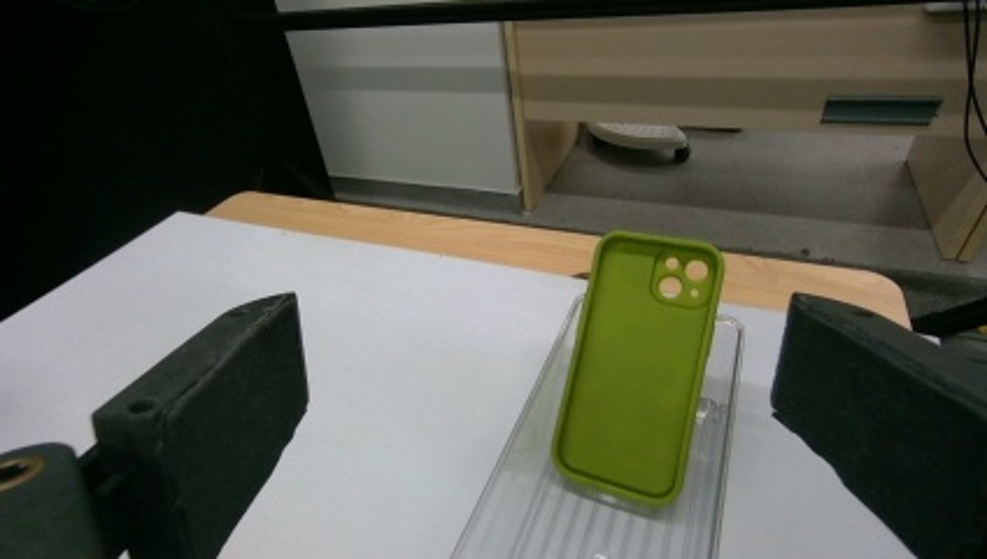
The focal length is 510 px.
> The green case at [625, 422]: how wide, in meters?
0.074 m
> What's the biggest dimension of the green case at [625, 422], in meters?
0.152 m
